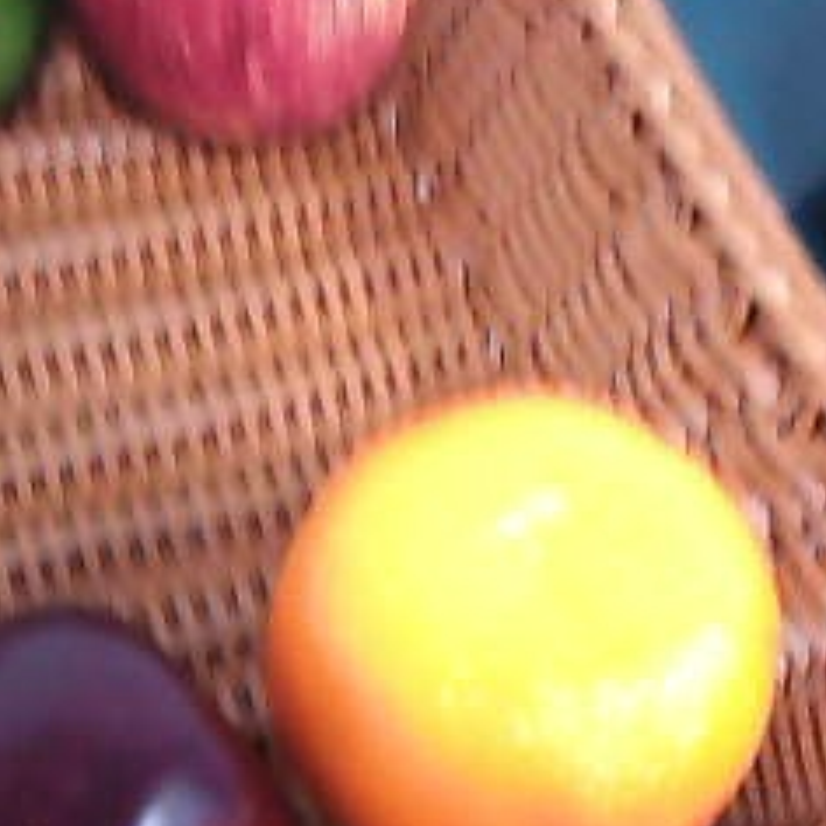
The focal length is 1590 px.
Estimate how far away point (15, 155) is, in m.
0.324
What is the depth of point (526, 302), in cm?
30.6
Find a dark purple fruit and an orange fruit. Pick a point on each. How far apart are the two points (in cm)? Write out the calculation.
Dark purple fruit: at (54, 733), depth ≈ 20.3 cm
Orange fruit: at (519, 617), depth ≈ 21.9 cm
Difference in the image plane ≈ 6.2 cm
Depth difference = 21.9 - 20.3 = 1.6 cm
Straight-line distance = sqrt(difference in the image plane^2 + depth difference^2) = sqrt(6.2^2 + 1.6^2) = 6.4 cm
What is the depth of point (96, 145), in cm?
32.7
